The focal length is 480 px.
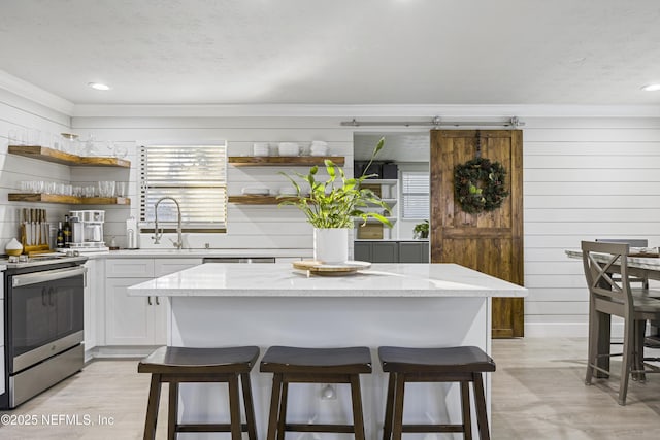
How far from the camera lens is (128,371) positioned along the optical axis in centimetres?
395

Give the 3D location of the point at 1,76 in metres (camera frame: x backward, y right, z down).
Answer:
(-3.84, -2.64, -1.15)

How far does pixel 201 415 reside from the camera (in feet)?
7.52

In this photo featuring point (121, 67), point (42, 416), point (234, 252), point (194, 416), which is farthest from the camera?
point (234, 252)

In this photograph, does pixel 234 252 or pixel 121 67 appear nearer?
pixel 121 67

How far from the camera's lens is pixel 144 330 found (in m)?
4.31

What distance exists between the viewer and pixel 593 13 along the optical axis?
110 inches

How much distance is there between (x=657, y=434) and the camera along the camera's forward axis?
272 cm

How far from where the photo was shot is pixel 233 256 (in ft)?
14.4

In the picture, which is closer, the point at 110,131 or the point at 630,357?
the point at 630,357

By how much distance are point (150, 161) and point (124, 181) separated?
35 centimetres

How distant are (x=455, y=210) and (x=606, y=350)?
6.60 ft

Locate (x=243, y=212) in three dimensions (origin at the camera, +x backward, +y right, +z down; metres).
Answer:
(-5.08, -0.92, -0.08)

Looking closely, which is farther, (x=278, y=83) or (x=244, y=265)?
(x=278, y=83)

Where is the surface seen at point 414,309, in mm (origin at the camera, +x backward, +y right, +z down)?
(-2264, 399, 426)

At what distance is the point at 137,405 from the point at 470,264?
3.46 meters

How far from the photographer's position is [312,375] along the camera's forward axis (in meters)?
1.88

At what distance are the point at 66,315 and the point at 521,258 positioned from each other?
170 inches

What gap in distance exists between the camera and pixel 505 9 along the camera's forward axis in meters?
2.74

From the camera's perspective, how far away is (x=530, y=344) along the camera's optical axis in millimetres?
4785

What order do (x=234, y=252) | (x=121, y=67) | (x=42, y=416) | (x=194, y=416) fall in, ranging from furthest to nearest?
(x=234, y=252)
(x=121, y=67)
(x=42, y=416)
(x=194, y=416)

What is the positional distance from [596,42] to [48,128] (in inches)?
186

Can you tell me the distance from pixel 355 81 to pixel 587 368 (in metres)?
2.96
